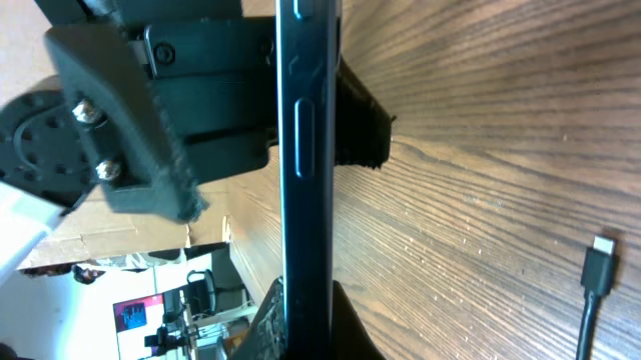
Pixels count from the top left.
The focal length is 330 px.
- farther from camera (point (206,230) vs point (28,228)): point (206,230)
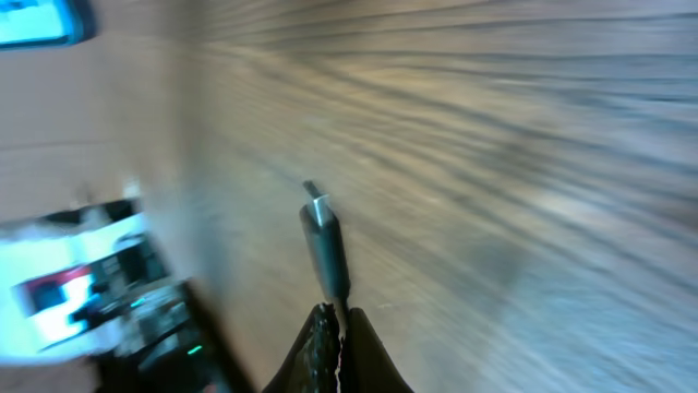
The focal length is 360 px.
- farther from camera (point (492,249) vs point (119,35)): point (119,35)
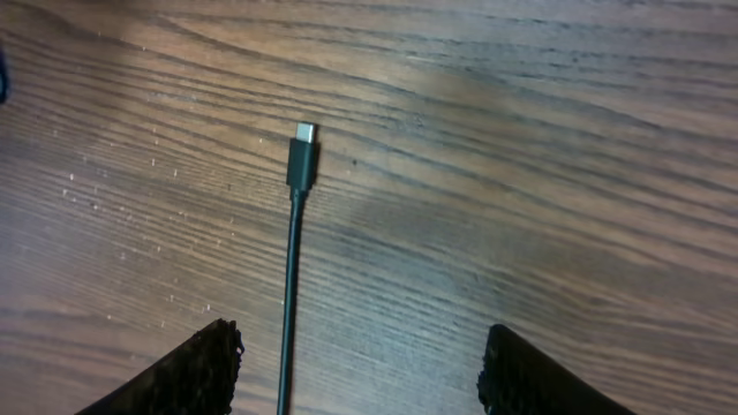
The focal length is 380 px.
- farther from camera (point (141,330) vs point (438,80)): point (141,330)
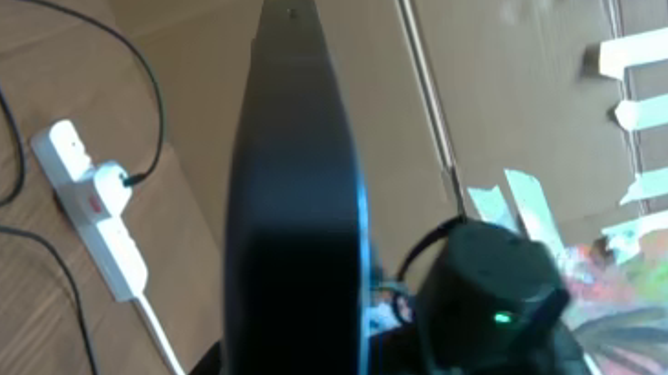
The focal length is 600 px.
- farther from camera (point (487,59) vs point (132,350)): point (487,59)
